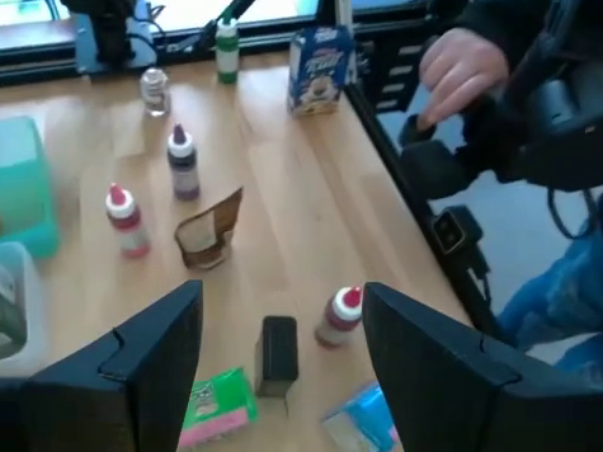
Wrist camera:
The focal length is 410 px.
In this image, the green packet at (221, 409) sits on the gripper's left.
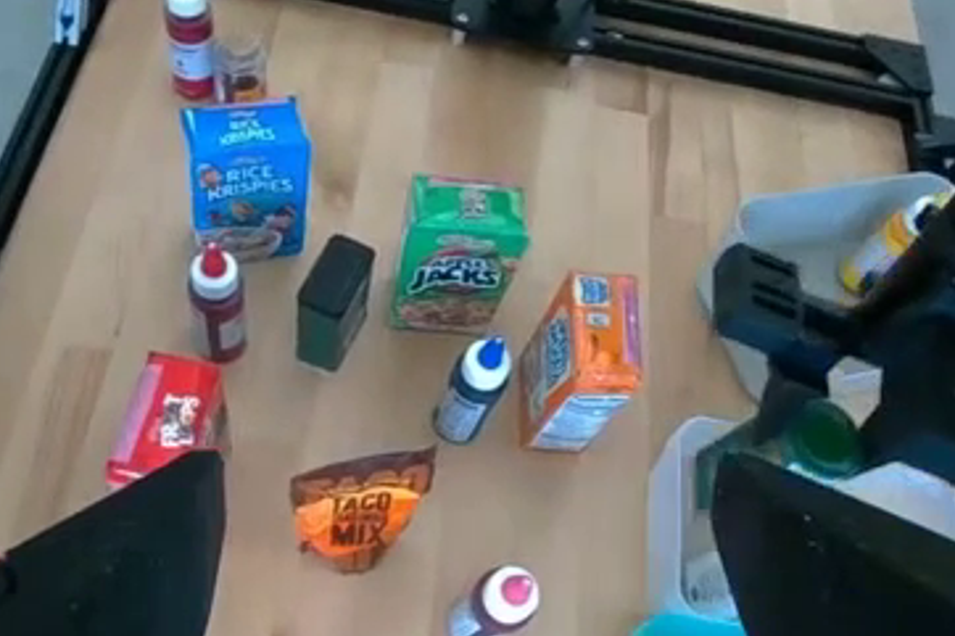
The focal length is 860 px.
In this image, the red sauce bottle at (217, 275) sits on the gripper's left.
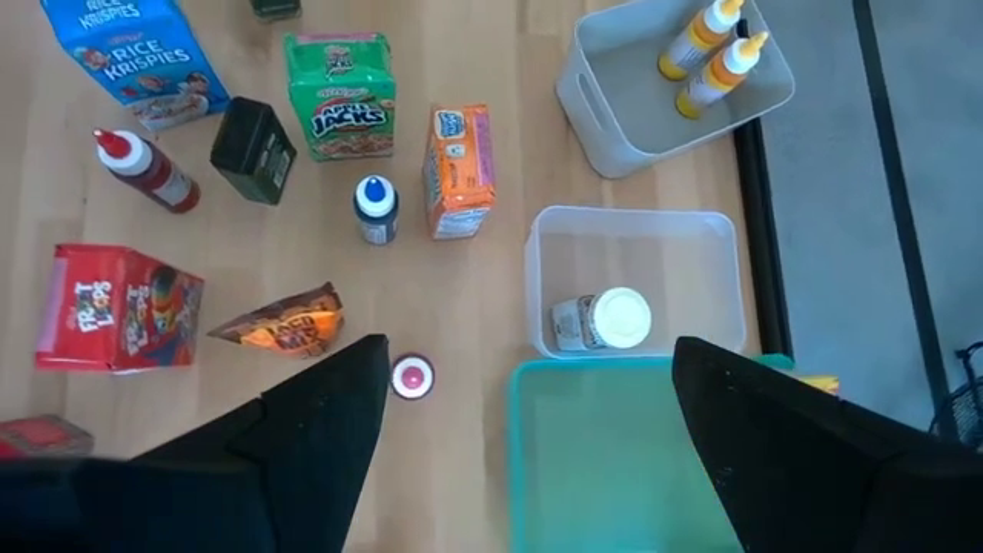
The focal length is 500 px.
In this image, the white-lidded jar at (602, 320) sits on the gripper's right.
